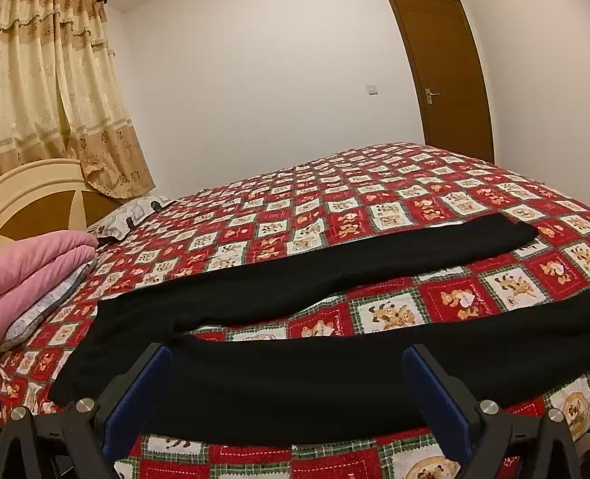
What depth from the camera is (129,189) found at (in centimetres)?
151.6

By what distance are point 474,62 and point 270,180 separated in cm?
250.2

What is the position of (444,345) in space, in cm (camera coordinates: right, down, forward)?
(15.5, 10.4, 24.1)

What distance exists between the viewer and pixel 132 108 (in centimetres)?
191.5

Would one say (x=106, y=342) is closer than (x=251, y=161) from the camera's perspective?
Yes

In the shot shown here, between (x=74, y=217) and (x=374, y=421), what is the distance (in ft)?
4.99

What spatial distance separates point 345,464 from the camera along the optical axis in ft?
0.57

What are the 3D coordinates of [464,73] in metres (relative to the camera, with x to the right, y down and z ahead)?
(1.624, -1.643, 1.958)

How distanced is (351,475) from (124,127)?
6.983 feet

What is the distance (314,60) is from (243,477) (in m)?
2.53

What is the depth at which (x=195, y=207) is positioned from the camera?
1183 mm

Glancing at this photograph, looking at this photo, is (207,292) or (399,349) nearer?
(399,349)

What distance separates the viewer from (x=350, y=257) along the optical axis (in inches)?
17.04

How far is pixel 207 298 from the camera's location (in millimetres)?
422

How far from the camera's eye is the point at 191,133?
2.13 meters

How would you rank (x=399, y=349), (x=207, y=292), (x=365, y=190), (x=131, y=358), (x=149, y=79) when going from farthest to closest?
(x=149, y=79), (x=365, y=190), (x=207, y=292), (x=131, y=358), (x=399, y=349)

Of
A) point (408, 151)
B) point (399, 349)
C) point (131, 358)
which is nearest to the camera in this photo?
point (399, 349)

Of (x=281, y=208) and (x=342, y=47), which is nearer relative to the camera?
(x=281, y=208)

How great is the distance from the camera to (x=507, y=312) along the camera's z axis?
24.6 centimetres

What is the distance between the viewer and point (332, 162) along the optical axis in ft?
4.50

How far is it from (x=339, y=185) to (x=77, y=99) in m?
1.65

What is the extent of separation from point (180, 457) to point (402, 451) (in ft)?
0.70

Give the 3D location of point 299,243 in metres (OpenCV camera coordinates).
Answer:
(0.010, 0.007, 0.561)
